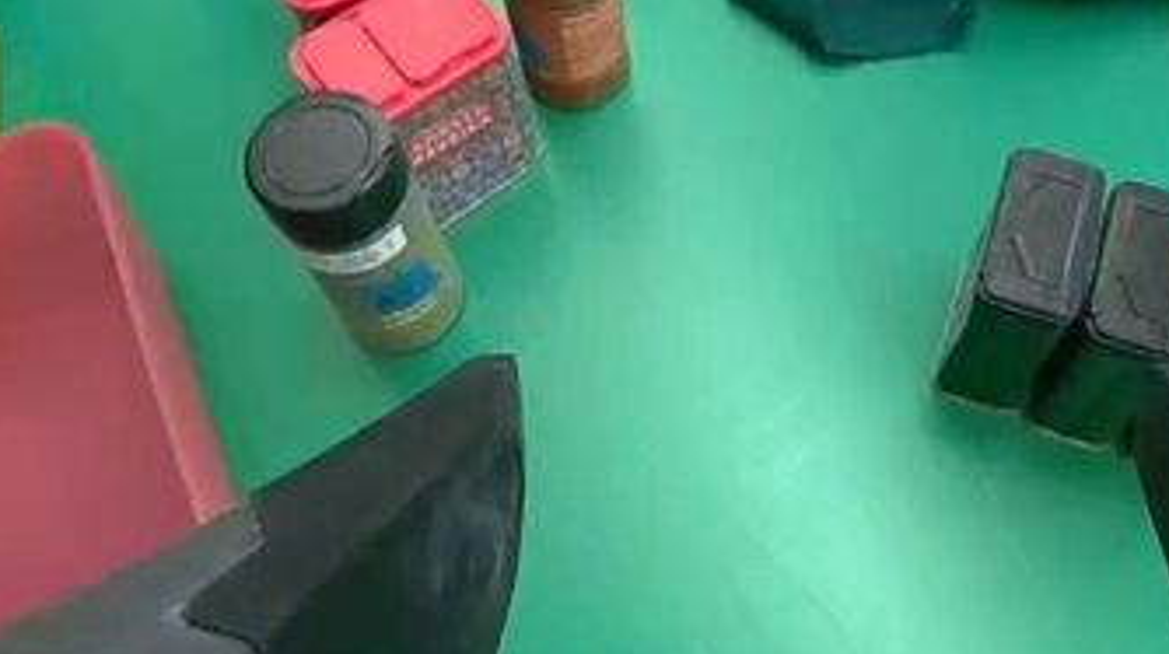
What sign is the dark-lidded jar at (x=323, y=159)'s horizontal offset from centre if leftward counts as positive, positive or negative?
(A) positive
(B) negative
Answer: (A)
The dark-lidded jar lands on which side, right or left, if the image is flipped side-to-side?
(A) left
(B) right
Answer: (B)
